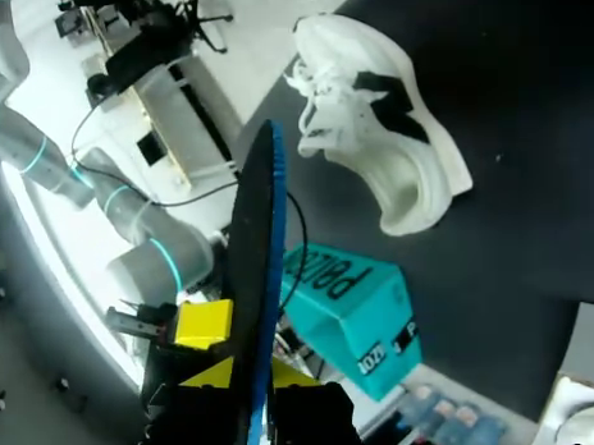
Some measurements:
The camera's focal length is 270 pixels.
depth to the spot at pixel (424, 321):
48.5 centimetres
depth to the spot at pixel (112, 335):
248.5 centimetres
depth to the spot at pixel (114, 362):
212.3 centimetres
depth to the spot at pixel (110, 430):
200.0 centimetres
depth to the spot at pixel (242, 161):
87.6 centimetres
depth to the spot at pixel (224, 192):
308.8 centimetres
